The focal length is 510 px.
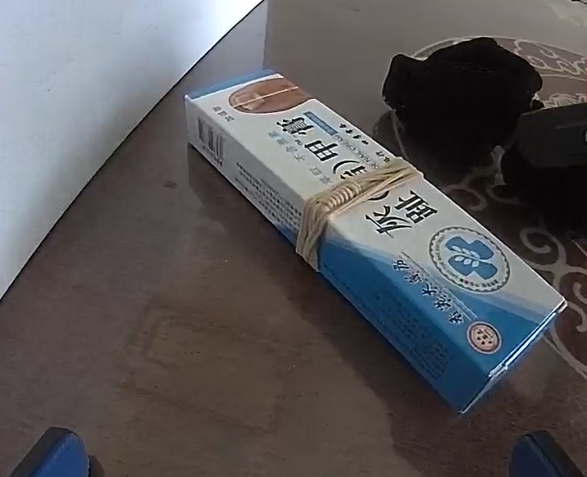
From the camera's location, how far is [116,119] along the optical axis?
185 mm

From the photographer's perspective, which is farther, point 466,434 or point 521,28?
point 521,28

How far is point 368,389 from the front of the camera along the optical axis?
0.133 meters

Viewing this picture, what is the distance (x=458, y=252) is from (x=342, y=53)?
0.170 meters

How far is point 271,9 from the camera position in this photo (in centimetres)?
30.6

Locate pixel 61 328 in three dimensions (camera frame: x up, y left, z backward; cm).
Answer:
(-2.5, 6.9, -13.6)

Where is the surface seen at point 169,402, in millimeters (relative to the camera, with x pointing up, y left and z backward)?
(-43, 33, -125)

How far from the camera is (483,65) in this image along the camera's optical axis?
0.656 feet

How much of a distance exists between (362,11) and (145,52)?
183 mm

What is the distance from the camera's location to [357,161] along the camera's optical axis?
16.1 cm

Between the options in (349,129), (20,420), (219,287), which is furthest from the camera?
(349,129)

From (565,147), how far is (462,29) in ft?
0.766

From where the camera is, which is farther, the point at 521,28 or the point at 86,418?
the point at 521,28

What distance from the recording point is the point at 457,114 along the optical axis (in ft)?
0.659

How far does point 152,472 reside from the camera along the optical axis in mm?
111

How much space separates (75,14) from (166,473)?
5.33 inches

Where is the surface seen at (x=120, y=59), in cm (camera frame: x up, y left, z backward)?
(6.8, 6.4, -17.3)

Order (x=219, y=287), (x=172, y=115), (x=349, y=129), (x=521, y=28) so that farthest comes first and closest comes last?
(x=521, y=28) > (x=172, y=115) > (x=349, y=129) > (x=219, y=287)

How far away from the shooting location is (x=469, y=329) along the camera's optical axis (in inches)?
4.72

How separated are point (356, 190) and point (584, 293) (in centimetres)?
9.8

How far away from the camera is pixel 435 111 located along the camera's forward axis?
0.673 ft

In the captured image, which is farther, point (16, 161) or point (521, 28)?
point (521, 28)

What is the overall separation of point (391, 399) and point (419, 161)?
11.0 centimetres
